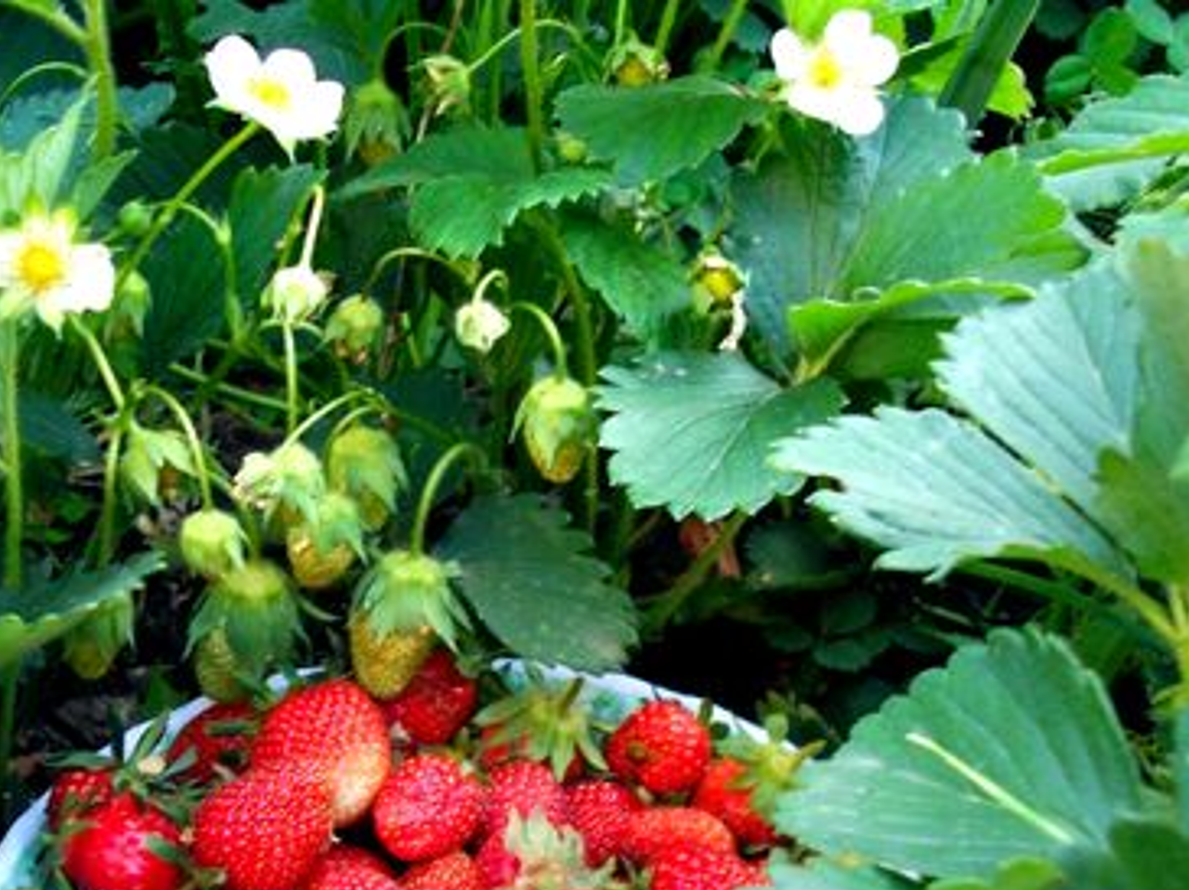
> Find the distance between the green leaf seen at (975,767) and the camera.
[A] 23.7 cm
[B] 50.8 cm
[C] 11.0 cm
B
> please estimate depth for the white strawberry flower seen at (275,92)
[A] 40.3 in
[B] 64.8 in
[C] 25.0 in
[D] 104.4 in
C
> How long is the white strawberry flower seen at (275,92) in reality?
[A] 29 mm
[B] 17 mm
A
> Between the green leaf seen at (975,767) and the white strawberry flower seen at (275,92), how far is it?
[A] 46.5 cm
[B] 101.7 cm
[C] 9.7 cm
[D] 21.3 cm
D
